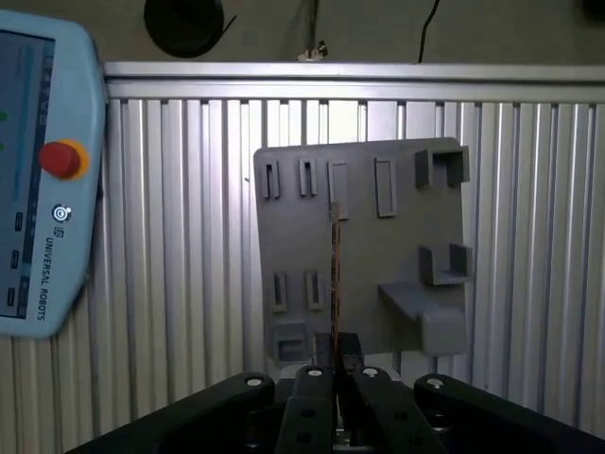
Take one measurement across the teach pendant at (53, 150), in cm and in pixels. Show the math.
True span ~ 28.6 cm
Opposite edges: (53, 19), (53, 333)
Apparent span = 333 - 19 = 314 px
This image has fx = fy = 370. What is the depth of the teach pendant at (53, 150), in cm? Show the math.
Depth = focal length * true span / apparent span = 370 * 28.6 / 314 = 33.7 cm
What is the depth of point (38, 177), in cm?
34.2
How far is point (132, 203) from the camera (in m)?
0.37
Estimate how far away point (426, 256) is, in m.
0.36
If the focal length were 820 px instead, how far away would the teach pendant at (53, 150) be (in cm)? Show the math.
Depth = focal length * true span / apparent span = 820 * 28.6 / 314 = 74.7 cm
